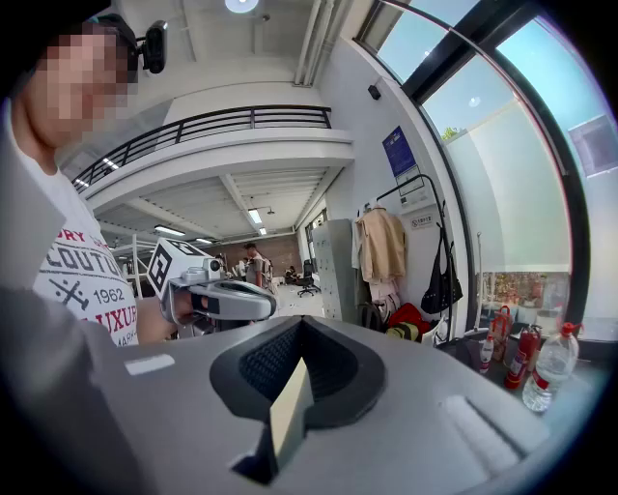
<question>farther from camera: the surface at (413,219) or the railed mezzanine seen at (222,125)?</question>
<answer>The railed mezzanine seen at (222,125), it's more distant.</answer>
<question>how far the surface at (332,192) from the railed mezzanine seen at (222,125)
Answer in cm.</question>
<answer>Around 251.8 centimetres, point to point.</answer>
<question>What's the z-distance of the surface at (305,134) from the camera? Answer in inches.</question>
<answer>71.0 inches.</answer>
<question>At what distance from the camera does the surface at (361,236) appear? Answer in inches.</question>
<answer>Maybe 57.5 inches.</answer>
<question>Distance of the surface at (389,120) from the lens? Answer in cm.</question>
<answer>119.6 centimetres, roughly.</answer>
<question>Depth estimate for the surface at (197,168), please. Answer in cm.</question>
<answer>153.0 centimetres.</answer>
